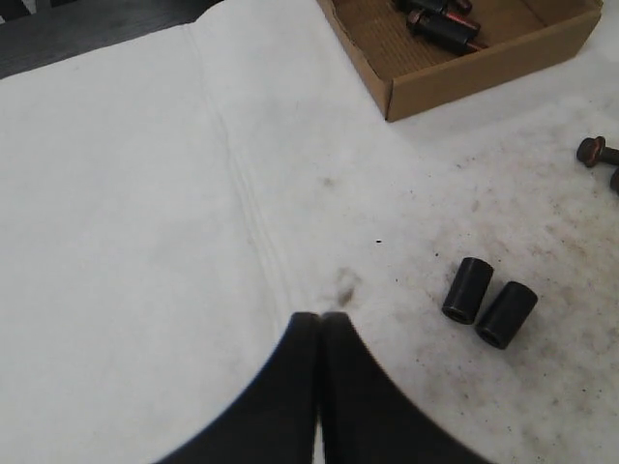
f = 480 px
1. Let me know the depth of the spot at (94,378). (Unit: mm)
270
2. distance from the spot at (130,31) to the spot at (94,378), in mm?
282
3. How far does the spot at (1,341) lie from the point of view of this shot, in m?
0.284
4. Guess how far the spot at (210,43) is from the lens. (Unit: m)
0.388
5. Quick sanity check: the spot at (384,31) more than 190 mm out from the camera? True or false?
True
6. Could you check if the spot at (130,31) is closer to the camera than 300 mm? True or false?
False
